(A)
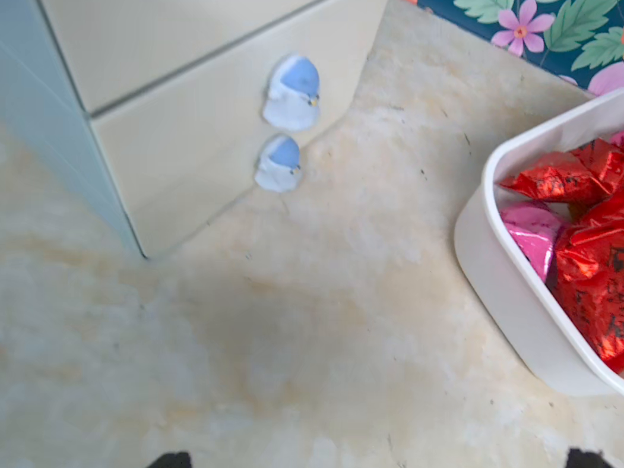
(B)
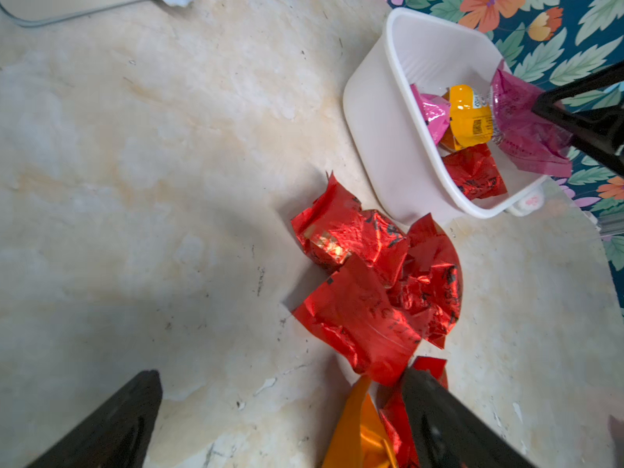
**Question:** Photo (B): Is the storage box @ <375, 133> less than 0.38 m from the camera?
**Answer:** Yes

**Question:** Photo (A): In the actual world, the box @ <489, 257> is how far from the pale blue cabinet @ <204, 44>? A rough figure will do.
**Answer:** approx 0.18 m

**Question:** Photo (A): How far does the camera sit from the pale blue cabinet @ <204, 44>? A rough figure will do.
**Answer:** Around 0.16 m.

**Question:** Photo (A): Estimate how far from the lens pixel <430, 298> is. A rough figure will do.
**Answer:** 0.25 m.

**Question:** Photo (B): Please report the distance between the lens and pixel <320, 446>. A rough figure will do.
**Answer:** Roughly 0.15 m from the viewpoint.

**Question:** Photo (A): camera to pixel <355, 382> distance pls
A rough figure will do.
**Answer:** Somewhere near 0.22 m.

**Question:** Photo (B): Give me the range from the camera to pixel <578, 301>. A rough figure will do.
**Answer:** Looks like 0.46 m.

